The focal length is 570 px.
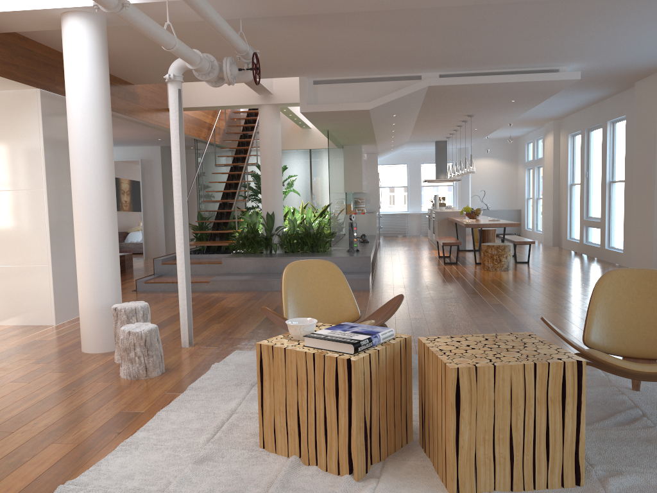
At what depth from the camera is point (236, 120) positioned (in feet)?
38.6

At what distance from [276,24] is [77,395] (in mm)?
3406

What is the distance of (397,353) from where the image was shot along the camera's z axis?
8.51 ft

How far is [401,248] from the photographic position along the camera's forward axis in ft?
42.5

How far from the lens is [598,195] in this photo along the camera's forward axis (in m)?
10.1

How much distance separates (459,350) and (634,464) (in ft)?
2.98

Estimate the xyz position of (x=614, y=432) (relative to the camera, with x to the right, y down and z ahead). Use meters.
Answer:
(1.38, 0.90, 2.74)

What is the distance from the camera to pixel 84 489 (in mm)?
2326

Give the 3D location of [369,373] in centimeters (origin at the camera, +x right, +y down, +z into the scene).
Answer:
(17, 54, 241)

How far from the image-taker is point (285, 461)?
254 cm

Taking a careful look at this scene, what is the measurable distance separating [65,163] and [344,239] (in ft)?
19.7

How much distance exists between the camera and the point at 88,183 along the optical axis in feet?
14.4

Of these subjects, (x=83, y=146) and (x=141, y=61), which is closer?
(x=83, y=146)

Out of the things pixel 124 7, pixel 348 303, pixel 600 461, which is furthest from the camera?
pixel 348 303

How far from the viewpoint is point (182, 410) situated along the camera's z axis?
3189 millimetres

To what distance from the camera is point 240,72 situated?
16.3 ft

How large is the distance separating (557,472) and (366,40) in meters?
4.46

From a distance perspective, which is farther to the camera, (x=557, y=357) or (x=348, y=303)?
(x=348, y=303)

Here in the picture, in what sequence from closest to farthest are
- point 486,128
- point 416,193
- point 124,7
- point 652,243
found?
1. point 124,7
2. point 652,243
3. point 486,128
4. point 416,193

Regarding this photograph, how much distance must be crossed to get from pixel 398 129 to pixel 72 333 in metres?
7.25

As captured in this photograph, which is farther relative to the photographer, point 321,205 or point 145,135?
point 321,205

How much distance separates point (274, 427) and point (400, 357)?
26.0 inches

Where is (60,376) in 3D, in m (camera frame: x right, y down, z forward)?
(-1.84, 0.89, 3.91)
